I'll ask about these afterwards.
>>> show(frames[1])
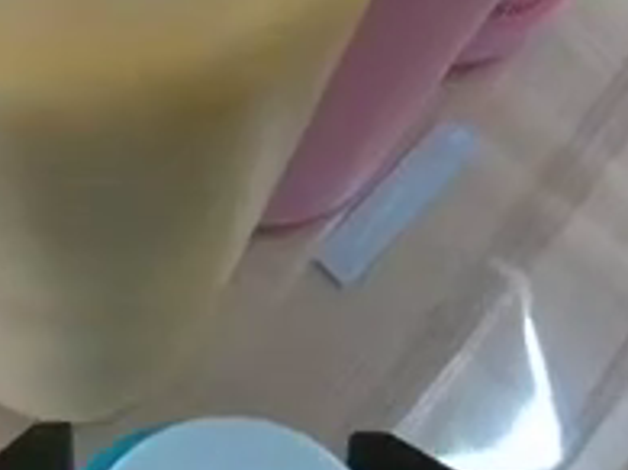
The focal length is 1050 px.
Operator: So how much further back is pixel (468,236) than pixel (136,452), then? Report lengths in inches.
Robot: 4.6
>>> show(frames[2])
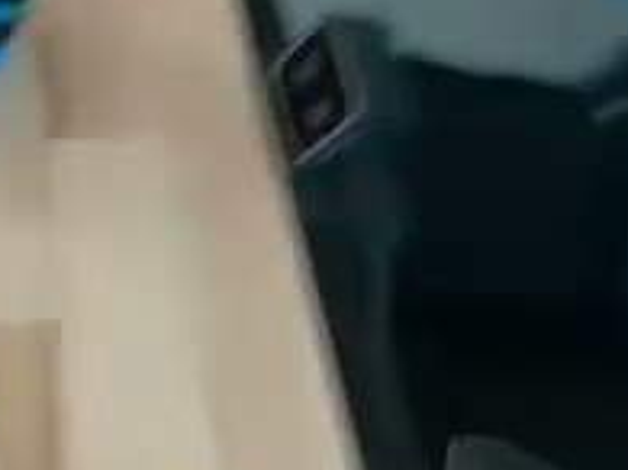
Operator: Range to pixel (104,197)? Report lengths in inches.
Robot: 14.7
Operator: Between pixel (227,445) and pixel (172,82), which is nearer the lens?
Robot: pixel (227,445)
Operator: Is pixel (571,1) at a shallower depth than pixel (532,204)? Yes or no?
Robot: No
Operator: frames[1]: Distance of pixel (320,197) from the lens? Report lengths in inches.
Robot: 7.1
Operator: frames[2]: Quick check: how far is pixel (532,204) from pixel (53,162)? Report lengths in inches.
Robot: 18.1
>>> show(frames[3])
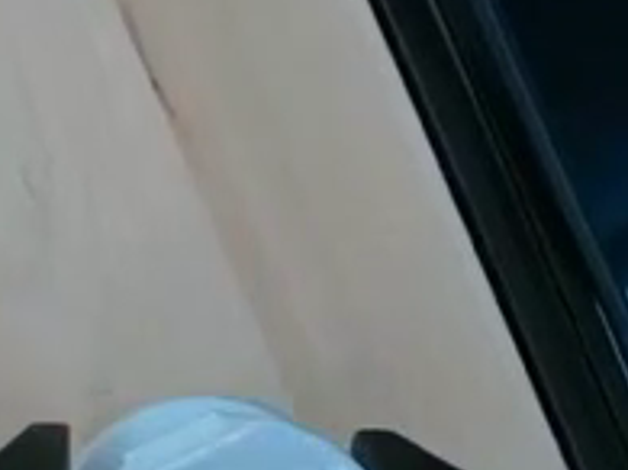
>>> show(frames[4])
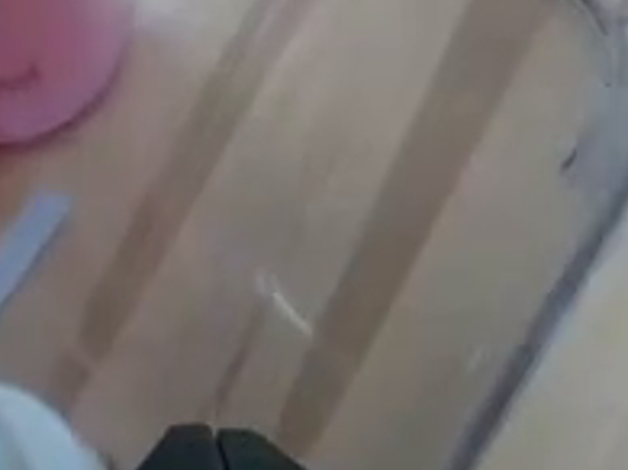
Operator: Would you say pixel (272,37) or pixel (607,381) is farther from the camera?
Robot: pixel (272,37)
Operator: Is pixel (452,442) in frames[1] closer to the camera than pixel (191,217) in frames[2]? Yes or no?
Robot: Yes
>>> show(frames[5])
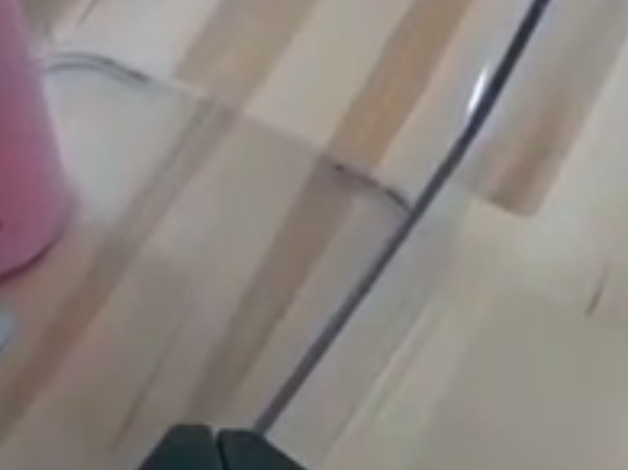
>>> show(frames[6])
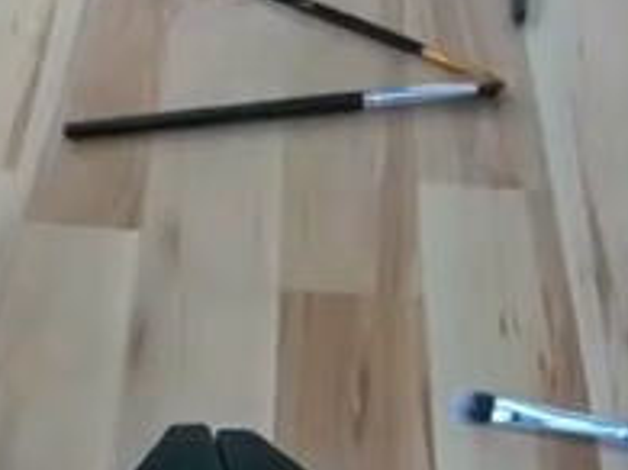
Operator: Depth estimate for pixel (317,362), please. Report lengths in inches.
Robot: 12.1
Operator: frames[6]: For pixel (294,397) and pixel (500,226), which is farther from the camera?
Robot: pixel (500,226)
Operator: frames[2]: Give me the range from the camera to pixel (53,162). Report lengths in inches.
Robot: 14.5
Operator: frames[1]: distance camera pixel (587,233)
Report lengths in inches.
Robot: 8.2
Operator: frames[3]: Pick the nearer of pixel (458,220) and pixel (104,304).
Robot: pixel (104,304)
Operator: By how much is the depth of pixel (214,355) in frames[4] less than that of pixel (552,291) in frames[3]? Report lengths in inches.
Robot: 1.2
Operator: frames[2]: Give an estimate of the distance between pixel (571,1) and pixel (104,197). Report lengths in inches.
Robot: 60.0
